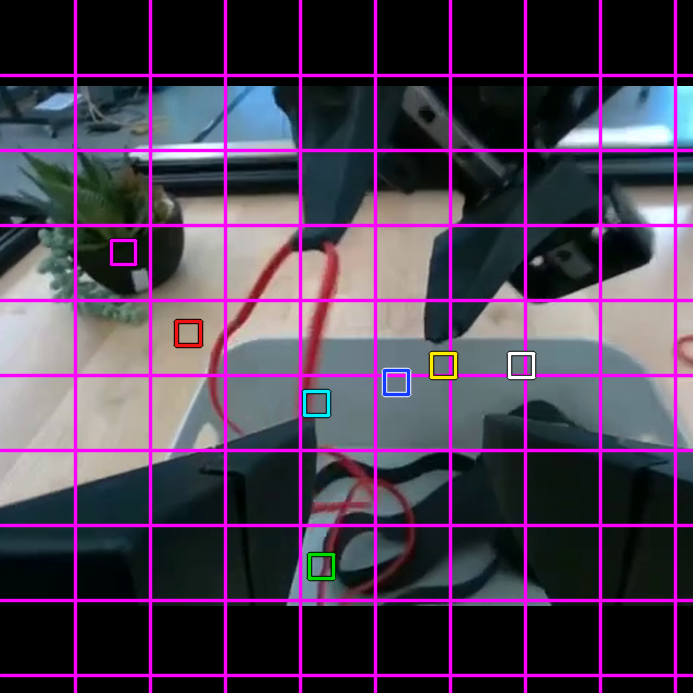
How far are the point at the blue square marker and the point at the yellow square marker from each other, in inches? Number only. 1.0
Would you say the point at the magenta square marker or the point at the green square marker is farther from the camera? point at the magenta square marker
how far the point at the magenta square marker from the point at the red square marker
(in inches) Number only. 3.3
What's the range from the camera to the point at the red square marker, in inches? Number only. 14.6
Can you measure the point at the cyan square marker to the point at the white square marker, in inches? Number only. 4.2
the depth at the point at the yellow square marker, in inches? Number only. 9.0
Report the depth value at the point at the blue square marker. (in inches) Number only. 9.3
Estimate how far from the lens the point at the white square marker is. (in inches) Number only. 8.7
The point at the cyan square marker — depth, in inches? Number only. 9.9
